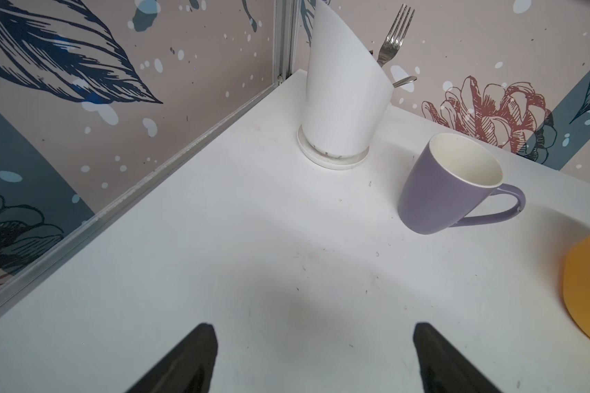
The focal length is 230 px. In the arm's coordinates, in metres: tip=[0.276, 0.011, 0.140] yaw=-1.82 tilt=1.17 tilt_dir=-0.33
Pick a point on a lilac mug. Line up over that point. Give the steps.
Lilac mug: pixel (455, 176)
Going straight down, the gripper lands at: (288, 371)
Offset right in the picture ≈ 0.140 m
Offset up in the picture ≈ 0.137 m
Picture right, in the arm's axes = (cos(yaw), sin(yaw)) = (cos(-1.82), sin(-1.82)) = (-0.247, -0.969)
Picture up, in the arm's axes = (-sin(yaw), cos(yaw)) = (0.969, -0.247)
Move = offset right * picture right + offset up * picture up = 0.140 * (-0.247, -0.969) + 0.137 * (0.969, -0.247) = (0.098, -0.169) m
Goal = tip + move = (0.276, 0.011) + (0.098, -0.169) = (0.374, -0.158) m
Length of the move = sqrt(0.098^2 + (-0.169)^2) = 0.195 m
Already lined up (within 0.02 m)? 0.195 >= 0.02, so no
